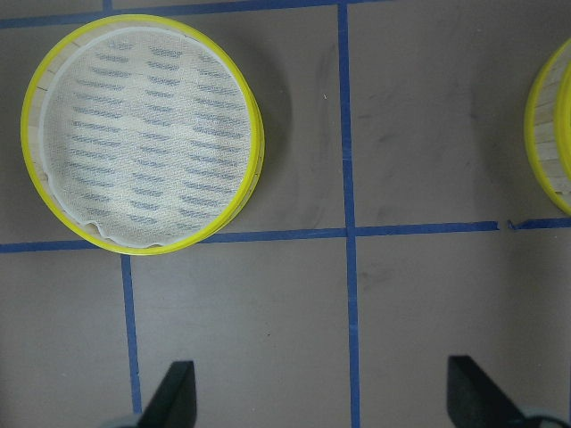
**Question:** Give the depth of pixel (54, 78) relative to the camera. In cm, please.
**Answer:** 38.7 cm.

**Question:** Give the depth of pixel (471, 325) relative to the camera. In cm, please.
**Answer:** 44.4 cm.

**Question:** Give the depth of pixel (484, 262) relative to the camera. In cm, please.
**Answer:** 43.7 cm.

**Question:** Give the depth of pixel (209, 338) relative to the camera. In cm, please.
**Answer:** 45.7 cm.

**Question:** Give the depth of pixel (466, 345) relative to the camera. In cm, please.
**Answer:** 44.6 cm.

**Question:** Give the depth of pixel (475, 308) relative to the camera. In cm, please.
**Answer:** 44.2 cm.

